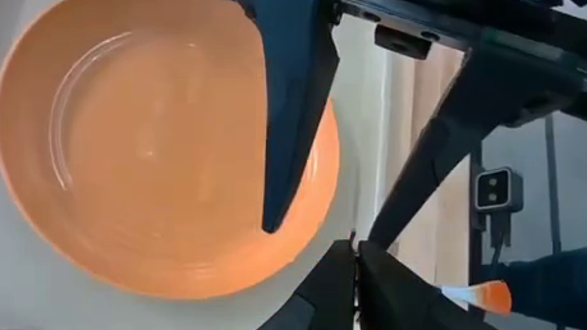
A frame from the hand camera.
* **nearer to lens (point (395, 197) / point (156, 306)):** point (395, 197)
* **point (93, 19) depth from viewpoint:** 319 millimetres
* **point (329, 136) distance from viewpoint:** 378 millimetres
